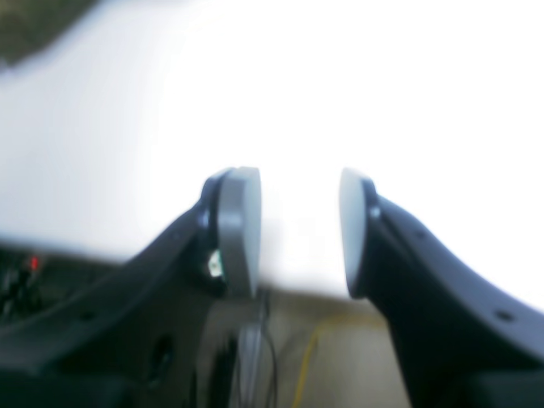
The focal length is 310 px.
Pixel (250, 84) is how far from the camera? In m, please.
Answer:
0.197 metres
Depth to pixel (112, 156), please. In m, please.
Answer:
0.204 metres
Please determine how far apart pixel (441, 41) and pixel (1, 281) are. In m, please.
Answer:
0.303 metres
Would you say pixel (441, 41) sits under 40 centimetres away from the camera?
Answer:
yes
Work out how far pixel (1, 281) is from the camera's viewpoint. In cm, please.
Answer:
20.2 centimetres
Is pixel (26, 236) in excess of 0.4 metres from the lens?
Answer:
no
